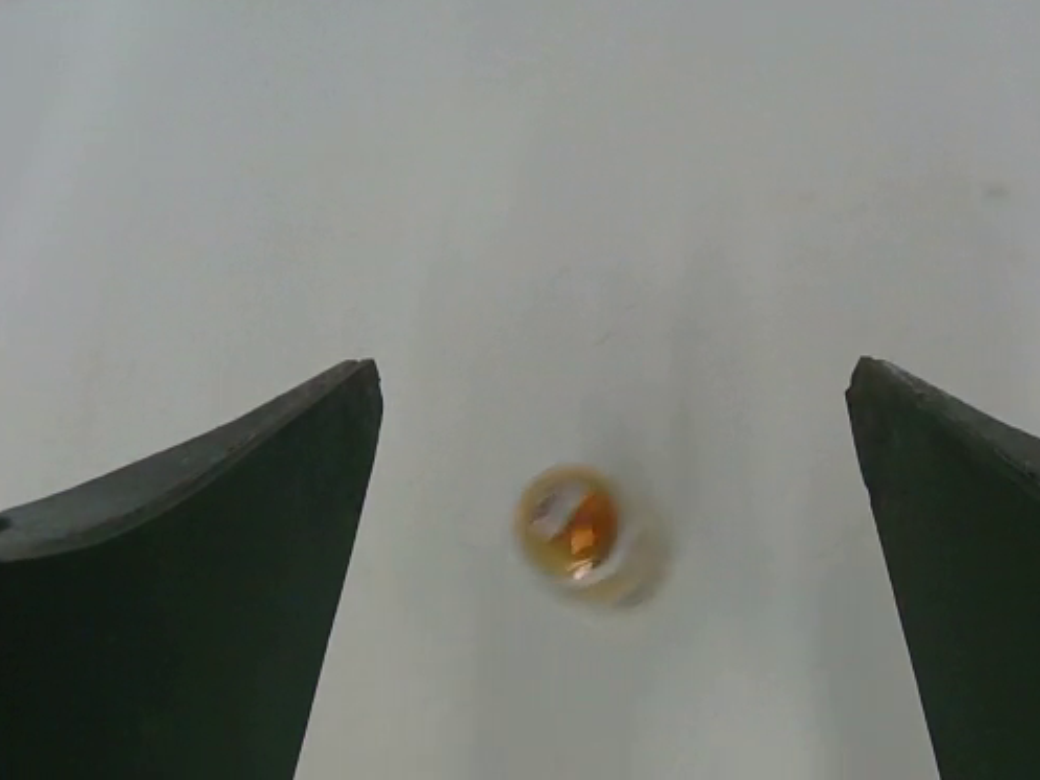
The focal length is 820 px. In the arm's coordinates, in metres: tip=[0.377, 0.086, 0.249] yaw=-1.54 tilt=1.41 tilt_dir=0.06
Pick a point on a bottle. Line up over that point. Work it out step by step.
Bottle: pixel (593, 538)
Spot straight below the gripper: (724, 589)
Offset right in the picture ≈ -0.034 m
Offset up in the picture ≈ 0.002 m
Picture right, in the arm's axes = (cos(yaw), sin(yaw)) = (cos(-1.54), sin(-1.54)) = (0.031, -1.000)
Picture up, in the arm's axes = (-sin(yaw), cos(yaw)) = (1.000, 0.031)
Move = offset right · picture right + offset up · picture up = -0.034 · (0.031, -1.000) + 0.002 · (1.000, 0.031) = (0.001, 0.034) m
New position = tip + move = (0.377, 0.086) + (0.001, 0.034) = (0.378, 0.120) m
Length of the move = √(0.001² + 0.034²) = 0.034 m
Lined up already (within 0.02 m)? 0.034 ≥ 0.02, so no
